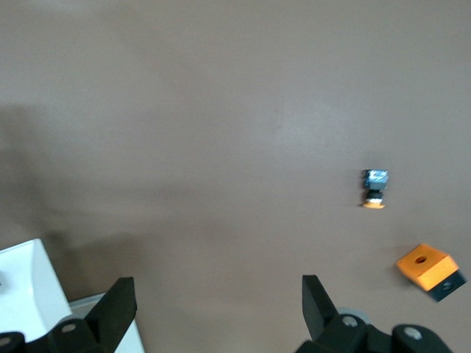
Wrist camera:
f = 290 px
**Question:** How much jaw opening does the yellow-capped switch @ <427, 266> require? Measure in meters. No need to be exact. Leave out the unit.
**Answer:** 0.08

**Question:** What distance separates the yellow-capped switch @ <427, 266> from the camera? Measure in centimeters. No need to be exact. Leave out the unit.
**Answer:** 55

